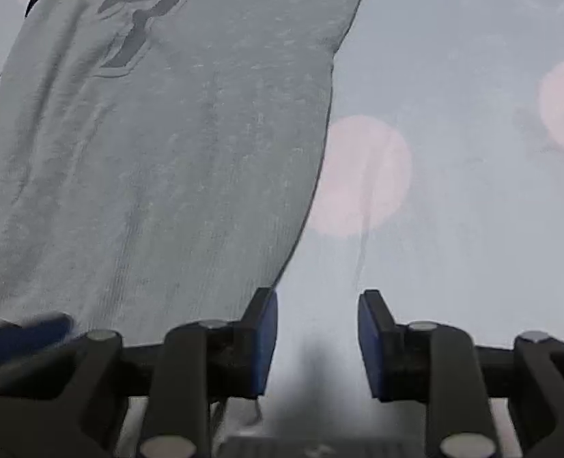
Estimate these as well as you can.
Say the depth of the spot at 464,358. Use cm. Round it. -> Roughly 8 cm
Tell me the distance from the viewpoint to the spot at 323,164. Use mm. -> Roughly 300 mm
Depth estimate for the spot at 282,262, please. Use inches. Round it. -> Roughly 11 in
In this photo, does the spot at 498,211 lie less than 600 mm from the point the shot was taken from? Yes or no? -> Yes
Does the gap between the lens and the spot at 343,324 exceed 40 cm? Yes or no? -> No
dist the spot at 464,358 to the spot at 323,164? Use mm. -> Roughly 225 mm
